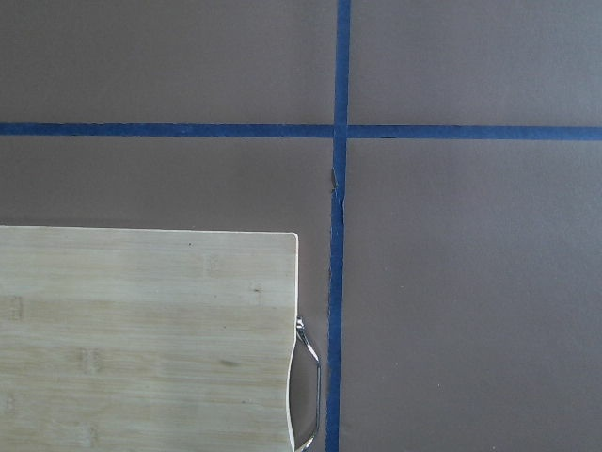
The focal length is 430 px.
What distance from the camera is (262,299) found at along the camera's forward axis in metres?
0.326

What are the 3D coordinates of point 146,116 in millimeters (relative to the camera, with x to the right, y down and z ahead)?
(-124, -86, 346)

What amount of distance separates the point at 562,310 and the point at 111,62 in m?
0.399

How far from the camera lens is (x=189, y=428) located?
0.331 m

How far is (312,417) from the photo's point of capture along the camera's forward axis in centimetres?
33.7

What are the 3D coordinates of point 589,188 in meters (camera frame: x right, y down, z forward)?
(0.216, -0.027, 0.326)

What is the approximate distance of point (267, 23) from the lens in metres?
0.340

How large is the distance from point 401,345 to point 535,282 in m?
0.112

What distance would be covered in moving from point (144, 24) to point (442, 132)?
249mm

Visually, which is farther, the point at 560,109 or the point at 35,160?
the point at 35,160

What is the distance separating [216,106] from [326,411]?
0.253m

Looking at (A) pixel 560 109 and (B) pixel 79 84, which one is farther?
(B) pixel 79 84

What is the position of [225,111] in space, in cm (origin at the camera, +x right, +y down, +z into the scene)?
(-6.0, -8.9, 34.2)

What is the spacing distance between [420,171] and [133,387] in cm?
27.5

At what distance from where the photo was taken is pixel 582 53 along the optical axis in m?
0.326

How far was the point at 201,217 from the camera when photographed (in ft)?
1.124

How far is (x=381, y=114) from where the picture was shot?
0.335m

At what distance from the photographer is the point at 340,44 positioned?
336mm

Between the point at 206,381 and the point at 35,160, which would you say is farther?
the point at 35,160

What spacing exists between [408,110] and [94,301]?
282 millimetres

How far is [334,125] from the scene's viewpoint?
0.337m
